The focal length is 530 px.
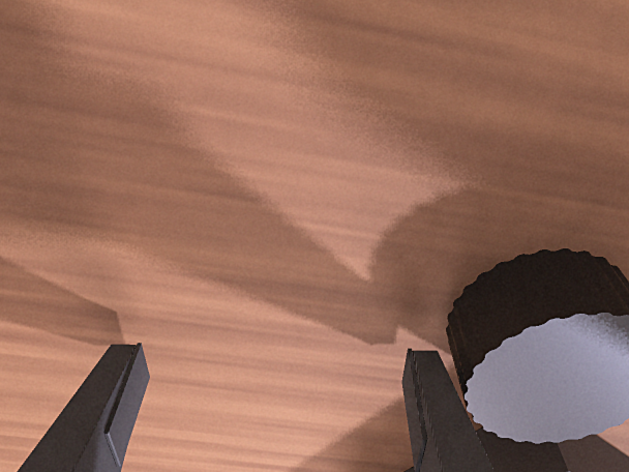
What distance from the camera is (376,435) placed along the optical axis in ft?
0.563

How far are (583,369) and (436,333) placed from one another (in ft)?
0.121

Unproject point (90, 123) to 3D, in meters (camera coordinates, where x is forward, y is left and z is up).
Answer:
(0.107, 0.045, 0.022)

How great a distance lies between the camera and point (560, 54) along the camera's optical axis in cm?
9.9

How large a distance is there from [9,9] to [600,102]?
111 millimetres

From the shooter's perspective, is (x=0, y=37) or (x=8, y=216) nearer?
(x=0, y=37)

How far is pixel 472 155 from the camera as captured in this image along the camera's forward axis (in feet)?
0.365

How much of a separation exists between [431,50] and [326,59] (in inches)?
0.77

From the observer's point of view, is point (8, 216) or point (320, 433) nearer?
point (8, 216)

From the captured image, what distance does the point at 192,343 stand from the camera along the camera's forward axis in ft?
0.476

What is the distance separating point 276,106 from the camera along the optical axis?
0.105 metres

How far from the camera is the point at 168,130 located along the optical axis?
10.8 cm

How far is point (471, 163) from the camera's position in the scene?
0.369 feet

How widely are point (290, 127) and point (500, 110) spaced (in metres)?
0.042

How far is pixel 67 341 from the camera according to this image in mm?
144

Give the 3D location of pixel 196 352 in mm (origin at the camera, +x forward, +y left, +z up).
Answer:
(147, 33, -32)

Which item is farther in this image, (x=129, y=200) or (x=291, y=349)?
(x=291, y=349)
